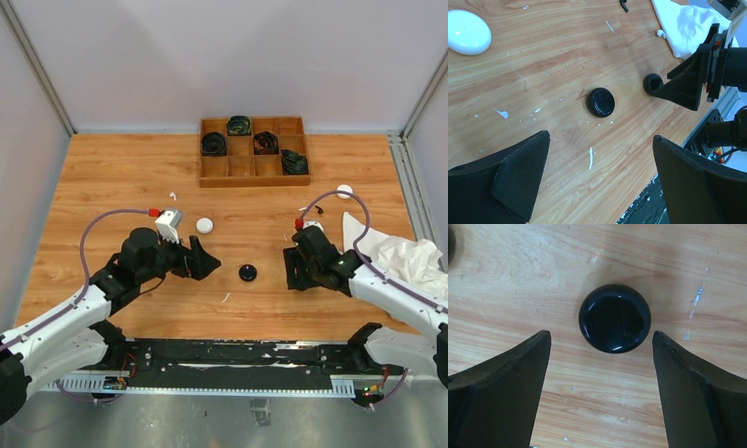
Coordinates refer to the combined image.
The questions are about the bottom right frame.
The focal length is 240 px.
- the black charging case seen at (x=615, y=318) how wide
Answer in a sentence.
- The real-world width of the black charging case seen at (x=615, y=318) is close to 0.048 metres.
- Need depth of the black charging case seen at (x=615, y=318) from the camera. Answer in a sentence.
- Relative to the camera, the black charging case seen at (x=615, y=318) sits at a depth of 0.160 metres.
